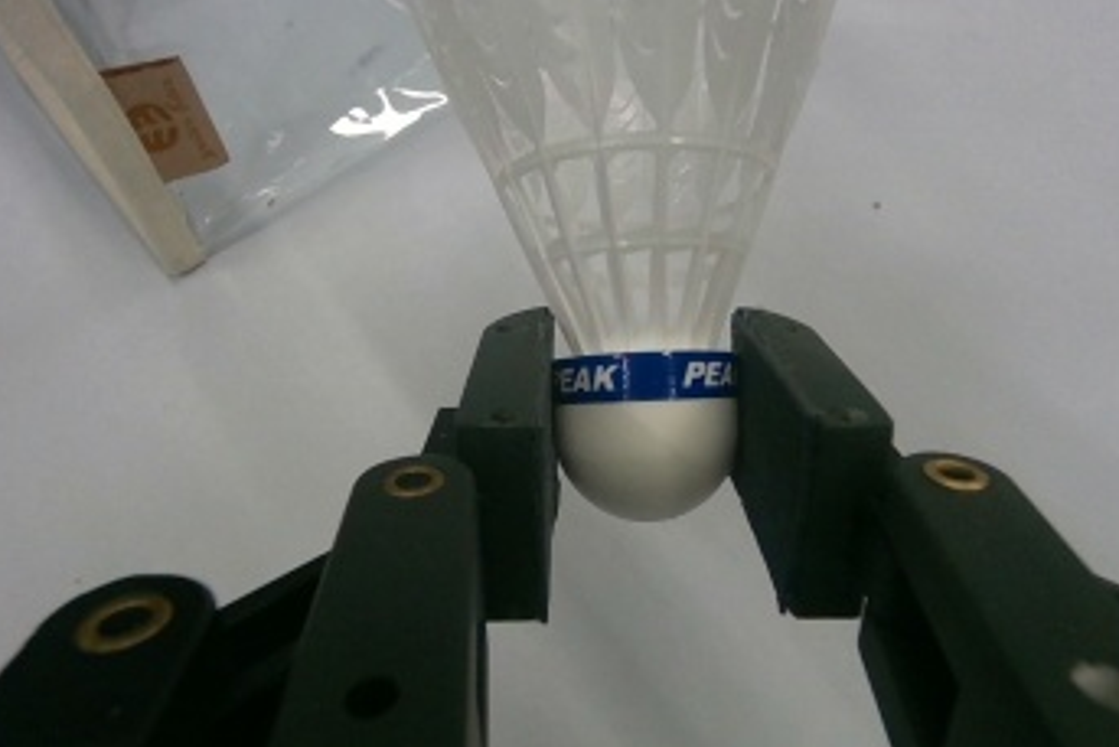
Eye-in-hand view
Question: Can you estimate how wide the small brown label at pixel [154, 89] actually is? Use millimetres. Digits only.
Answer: 17

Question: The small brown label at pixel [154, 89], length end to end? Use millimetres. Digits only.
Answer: 29

